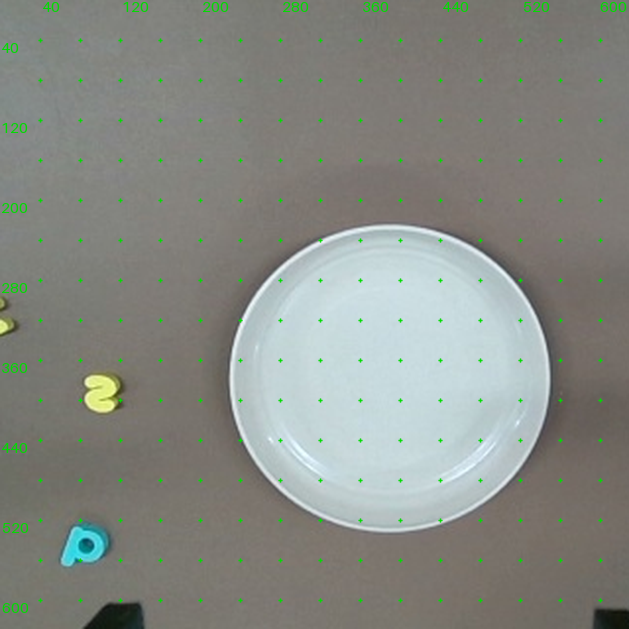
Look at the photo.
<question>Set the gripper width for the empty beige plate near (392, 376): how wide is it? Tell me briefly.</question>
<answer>The empty beige plate near (392, 376) has a width of 20cm.</answer>
